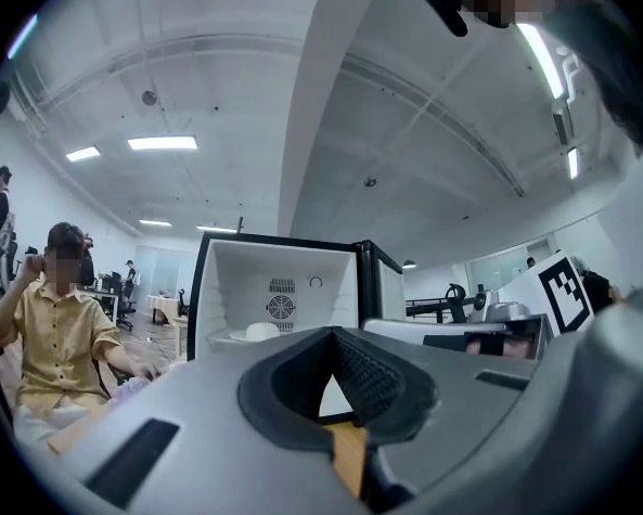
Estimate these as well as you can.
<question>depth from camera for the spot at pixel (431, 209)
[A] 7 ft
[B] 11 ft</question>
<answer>[B] 11 ft</answer>
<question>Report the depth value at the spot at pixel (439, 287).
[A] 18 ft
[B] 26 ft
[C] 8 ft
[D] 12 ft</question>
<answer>[A] 18 ft</answer>
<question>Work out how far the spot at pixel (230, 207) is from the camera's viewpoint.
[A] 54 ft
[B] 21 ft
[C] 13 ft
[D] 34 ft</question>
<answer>[C] 13 ft</answer>
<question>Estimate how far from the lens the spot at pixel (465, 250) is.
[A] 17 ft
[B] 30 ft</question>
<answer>[A] 17 ft</answer>
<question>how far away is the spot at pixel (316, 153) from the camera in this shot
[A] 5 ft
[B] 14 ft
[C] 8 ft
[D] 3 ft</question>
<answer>[C] 8 ft</answer>
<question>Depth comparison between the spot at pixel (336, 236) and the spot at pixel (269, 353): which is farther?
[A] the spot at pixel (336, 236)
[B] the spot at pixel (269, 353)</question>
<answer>[A] the spot at pixel (336, 236)</answer>
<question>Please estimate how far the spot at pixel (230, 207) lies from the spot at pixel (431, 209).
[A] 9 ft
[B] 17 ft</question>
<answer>[B] 17 ft</answer>
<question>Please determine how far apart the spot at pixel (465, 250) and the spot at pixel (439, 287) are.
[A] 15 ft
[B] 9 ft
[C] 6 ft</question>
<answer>[C] 6 ft</answer>
